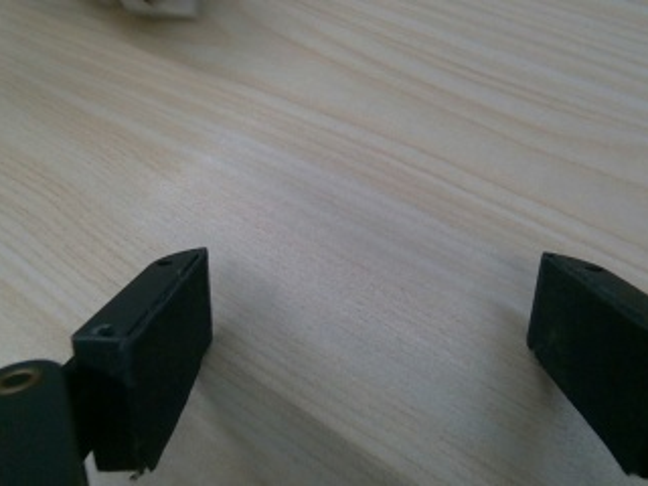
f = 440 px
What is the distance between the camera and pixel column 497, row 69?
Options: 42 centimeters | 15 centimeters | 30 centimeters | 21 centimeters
15 centimeters
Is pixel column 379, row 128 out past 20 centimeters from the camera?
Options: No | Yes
No
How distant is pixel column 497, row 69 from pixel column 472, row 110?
2 centimeters
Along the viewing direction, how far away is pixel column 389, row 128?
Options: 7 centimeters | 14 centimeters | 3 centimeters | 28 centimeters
14 centimeters
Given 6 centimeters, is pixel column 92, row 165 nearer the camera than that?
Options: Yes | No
No
